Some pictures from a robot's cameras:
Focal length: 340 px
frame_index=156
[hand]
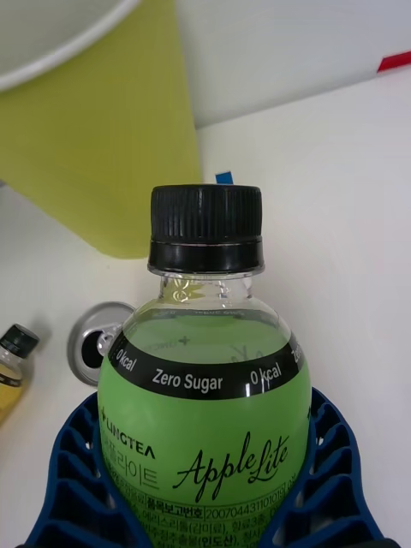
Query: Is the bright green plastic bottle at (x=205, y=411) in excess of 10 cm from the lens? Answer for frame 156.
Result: Nope.
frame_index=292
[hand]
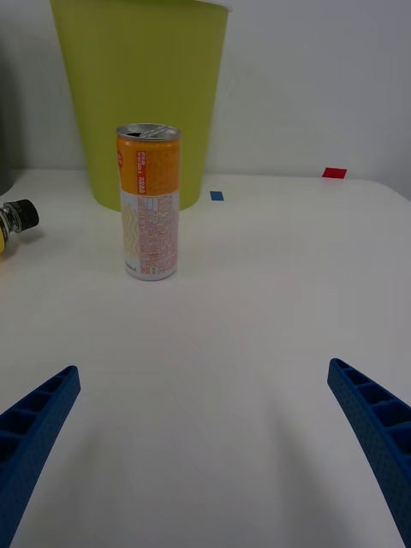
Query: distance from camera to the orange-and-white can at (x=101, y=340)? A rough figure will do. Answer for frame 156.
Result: 20 cm.
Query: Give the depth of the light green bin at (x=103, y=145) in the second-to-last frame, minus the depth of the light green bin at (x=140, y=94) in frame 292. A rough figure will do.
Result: -14 cm.
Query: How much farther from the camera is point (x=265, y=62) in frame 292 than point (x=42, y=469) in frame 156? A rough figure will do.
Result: 21 cm.
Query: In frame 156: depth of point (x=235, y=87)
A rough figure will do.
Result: 40 cm.
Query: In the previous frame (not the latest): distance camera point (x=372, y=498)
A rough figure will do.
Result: 25 cm.
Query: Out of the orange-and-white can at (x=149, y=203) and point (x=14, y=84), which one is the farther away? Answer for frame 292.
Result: Point (x=14, y=84).
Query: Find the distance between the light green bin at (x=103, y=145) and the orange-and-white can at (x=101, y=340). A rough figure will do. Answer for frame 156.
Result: 12 cm.
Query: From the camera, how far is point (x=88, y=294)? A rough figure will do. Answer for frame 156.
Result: 37 cm.
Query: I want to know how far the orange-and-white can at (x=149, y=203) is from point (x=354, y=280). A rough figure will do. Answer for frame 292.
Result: 23 cm.
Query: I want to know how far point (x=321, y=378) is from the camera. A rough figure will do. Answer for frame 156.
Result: 29 cm.
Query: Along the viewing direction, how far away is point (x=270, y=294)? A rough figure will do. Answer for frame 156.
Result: 33 cm.
